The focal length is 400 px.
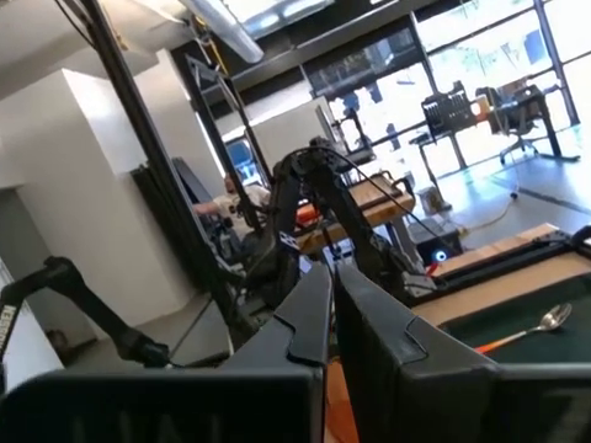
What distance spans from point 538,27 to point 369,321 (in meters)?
5.149

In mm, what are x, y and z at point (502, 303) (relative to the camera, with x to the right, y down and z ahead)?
(365, 144, 695)

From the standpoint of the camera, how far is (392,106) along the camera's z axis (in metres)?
4.422

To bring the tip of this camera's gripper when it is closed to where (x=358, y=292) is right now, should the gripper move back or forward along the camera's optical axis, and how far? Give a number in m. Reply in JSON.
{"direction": "back", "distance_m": 0.023}

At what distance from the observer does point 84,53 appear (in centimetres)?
371.4

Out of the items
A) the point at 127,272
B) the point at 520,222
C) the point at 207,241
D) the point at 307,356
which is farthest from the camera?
the point at 127,272

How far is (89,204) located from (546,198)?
160.06 inches

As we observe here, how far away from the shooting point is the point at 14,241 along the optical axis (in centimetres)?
389.7

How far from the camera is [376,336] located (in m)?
0.068

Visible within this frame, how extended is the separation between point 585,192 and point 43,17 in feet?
13.945

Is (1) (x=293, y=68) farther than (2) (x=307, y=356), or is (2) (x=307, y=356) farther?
(1) (x=293, y=68)

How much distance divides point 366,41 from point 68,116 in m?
3.148

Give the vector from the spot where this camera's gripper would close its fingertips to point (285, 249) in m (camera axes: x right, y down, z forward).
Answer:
(-0.028, 0.025, 0.509)

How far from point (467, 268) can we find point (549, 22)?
4389 millimetres

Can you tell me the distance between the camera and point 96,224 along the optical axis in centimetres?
397.6

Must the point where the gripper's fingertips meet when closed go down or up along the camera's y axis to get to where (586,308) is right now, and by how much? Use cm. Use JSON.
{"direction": "down", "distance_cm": 11.9}

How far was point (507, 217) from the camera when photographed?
3017mm

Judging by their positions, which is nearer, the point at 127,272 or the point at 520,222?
the point at 520,222

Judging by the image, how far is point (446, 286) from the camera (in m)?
0.848

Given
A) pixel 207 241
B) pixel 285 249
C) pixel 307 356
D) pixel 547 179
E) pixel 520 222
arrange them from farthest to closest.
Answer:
pixel 547 179, pixel 520 222, pixel 207 241, pixel 285 249, pixel 307 356

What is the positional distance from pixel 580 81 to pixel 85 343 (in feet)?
19.018

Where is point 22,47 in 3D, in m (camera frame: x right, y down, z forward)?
(-2.275, -1.455, 3.329)

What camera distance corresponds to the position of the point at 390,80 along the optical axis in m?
4.388

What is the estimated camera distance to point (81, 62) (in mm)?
3822

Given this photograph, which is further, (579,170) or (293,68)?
(293,68)

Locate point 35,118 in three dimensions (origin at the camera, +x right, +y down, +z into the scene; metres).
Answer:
(-2.513, -0.994, 3.861)

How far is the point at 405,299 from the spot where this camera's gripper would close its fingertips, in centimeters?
79.6
